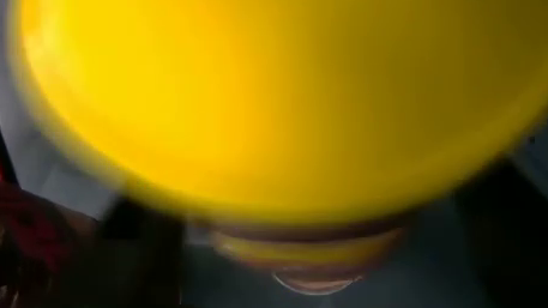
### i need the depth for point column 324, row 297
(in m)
0.217

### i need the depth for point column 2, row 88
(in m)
0.291

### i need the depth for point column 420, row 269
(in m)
0.217

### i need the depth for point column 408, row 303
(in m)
0.211

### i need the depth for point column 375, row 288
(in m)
0.215

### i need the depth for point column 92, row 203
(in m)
0.250

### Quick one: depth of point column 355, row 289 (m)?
0.216

